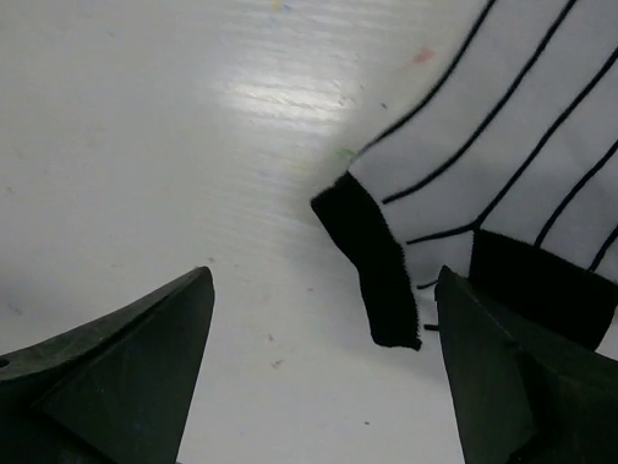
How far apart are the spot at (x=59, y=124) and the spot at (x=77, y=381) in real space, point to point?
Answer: The direct distance between the spot at (x=59, y=124) and the spot at (x=77, y=381) works out to 15.4 cm.
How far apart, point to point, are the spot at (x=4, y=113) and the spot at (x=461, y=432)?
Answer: Between the spot at (x=4, y=113) and the spot at (x=461, y=432), the distance is 21.5 cm.
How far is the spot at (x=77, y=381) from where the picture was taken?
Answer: The estimated depth of the spot at (x=77, y=381) from the camera is 7.8 cm.
